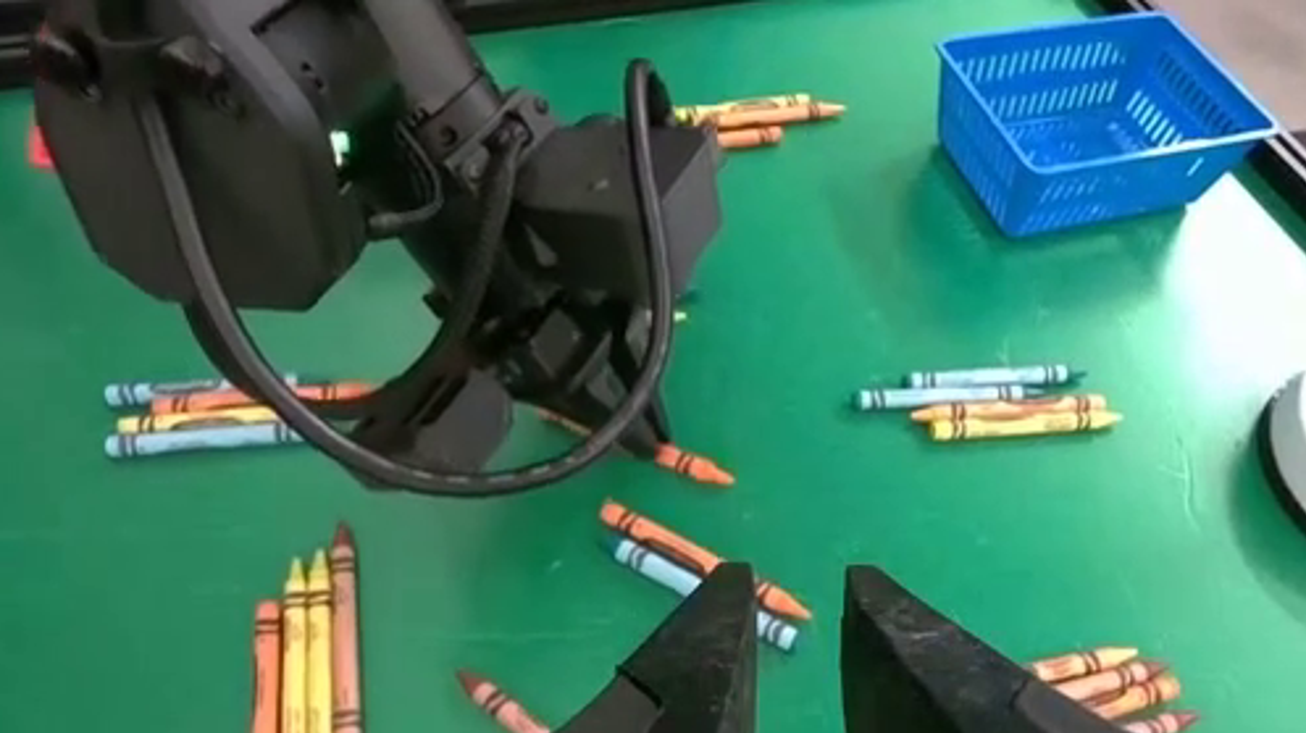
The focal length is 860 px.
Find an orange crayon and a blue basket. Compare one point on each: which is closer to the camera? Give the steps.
Orange crayon: pixel (618, 516), depth: about 34.7 cm
Blue basket: pixel (1097, 119), depth: about 52.1 cm
Comparison: 34.7 < 52.1
Answer: orange crayon
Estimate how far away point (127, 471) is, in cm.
34.9
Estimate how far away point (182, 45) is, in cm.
17.0
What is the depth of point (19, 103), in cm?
46.4
